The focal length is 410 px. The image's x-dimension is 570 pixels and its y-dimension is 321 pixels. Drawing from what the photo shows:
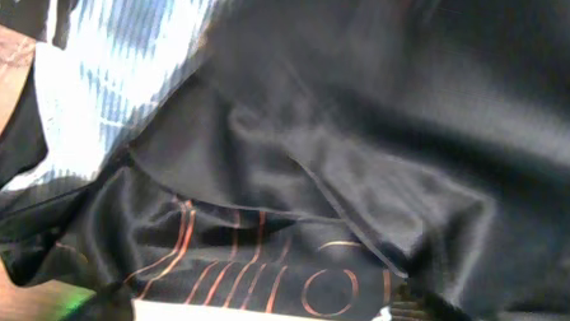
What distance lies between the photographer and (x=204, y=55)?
0.119 m

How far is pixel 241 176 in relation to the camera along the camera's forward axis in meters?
0.145

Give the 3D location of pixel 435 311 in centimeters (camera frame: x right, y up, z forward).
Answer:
(2.7, -2.7, 7.6)

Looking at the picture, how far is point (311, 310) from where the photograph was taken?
7.89 inches

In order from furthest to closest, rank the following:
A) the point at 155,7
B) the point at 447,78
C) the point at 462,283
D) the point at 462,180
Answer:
the point at 462,283
the point at 462,180
the point at 447,78
the point at 155,7

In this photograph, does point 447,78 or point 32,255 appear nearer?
point 447,78

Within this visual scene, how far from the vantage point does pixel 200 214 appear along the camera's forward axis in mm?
153

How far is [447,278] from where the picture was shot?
0.586 ft

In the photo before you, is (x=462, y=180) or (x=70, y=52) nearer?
(x=70, y=52)

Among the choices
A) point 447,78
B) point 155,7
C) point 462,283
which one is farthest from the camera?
point 462,283

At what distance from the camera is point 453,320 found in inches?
2.87

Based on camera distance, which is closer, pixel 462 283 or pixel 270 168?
pixel 270 168

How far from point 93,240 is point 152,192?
3.1cm

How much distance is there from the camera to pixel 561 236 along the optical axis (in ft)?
0.573

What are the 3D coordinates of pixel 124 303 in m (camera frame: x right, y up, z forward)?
(-0.036, -0.032, 0.090)

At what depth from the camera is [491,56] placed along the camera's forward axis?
0.127 metres

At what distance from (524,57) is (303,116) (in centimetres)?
7.0

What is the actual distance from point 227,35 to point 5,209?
4.00 inches

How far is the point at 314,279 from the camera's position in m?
0.185

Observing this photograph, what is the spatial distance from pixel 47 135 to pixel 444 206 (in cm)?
14.2

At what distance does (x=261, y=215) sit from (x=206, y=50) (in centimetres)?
6.7

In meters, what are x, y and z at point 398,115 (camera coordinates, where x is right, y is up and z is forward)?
(0.037, 0.015, 0.137)

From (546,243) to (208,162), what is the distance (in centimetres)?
14.3
